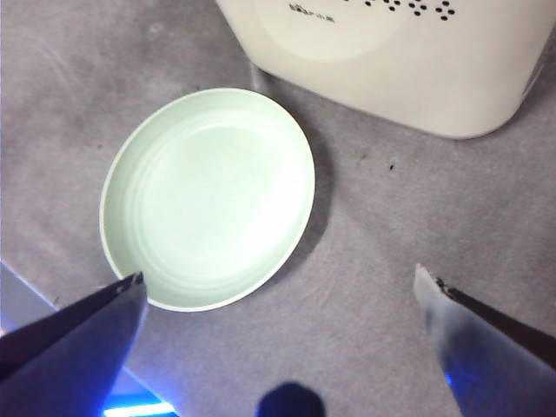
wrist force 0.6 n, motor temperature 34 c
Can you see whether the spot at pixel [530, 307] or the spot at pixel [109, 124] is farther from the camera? the spot at pixel [109, 124]
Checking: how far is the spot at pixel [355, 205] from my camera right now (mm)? 319 mm
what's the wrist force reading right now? the wrist force is reading 0.6 n.
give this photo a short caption gripper above a pale green plate
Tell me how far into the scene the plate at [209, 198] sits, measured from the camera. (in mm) 351 mm
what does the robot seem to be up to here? it may be getting ready to pick up or move a dish, though it isn't holding anything yet.
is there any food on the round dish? no, it's empty
